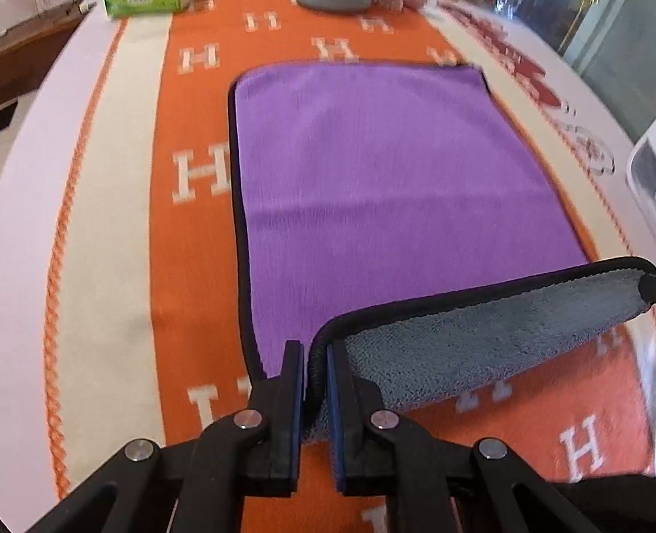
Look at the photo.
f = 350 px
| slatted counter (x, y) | Not found |
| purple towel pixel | (383, 174) |
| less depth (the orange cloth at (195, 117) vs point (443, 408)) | point (443, 408) |
